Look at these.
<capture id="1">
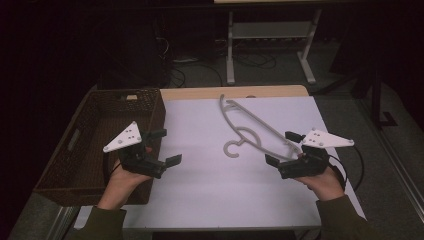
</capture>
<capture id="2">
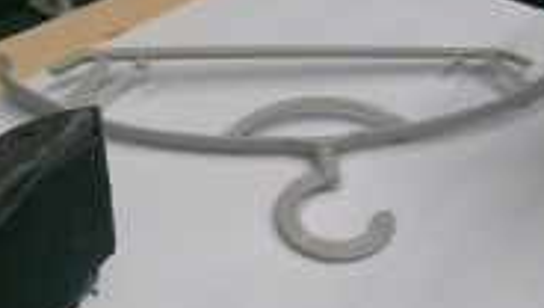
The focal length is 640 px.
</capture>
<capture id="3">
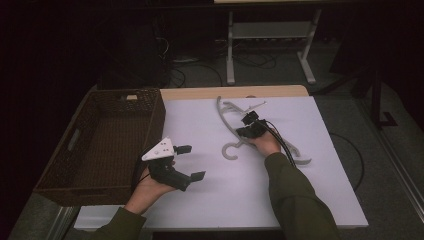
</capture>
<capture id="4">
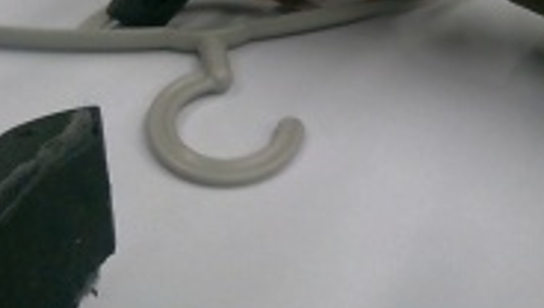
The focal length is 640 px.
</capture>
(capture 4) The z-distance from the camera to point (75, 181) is 8 centimetres.
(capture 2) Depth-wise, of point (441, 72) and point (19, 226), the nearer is point (19, 226).
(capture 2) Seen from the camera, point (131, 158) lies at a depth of 41 centimetres.
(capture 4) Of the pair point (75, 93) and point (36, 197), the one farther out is point (75, 93).
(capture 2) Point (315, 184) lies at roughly 38 centimetres from the camera.
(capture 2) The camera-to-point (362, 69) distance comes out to 49 centimetres.
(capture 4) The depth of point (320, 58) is 32 centimetres.
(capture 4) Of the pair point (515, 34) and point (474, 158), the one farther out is point (515, 34).
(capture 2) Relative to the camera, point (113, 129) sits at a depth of 42 centimetres.
